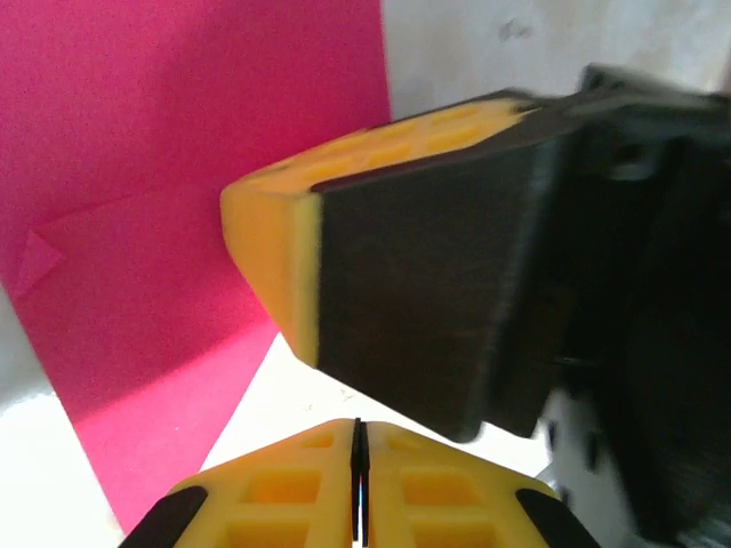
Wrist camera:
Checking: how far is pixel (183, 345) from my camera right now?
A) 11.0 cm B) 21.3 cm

A

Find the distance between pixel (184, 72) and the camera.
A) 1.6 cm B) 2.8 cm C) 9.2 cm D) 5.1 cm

C

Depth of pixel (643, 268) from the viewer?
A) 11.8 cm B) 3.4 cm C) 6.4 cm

C

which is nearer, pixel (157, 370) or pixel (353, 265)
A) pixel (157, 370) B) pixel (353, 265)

B

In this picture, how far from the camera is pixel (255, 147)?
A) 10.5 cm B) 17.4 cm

A

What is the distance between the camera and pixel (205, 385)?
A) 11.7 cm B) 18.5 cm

A

